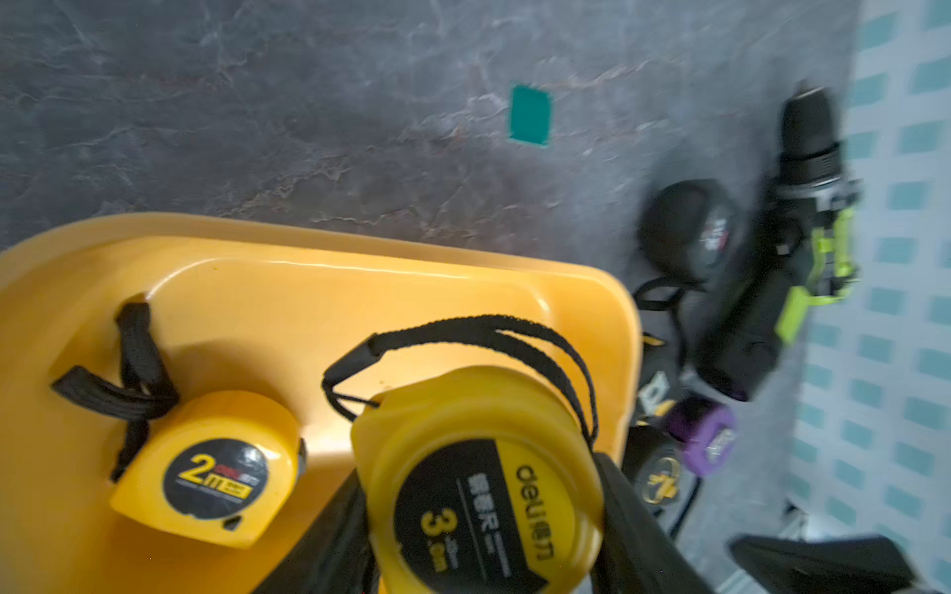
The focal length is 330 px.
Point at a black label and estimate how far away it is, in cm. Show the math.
Pixel: (216, 477)
Endpoints: (213, 439), (218, 518)
Apparent size = √((218 − 213)² + (518 − 439)²) = 79 px
Physical size ≈ 3.5 cm
Distance = focal length × physical size ÷ apparent size = 330 × 3.5 ÷ 79 = 14.6 cm
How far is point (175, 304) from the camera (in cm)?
14.2
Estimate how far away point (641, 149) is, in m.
0.24
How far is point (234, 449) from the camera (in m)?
0.14
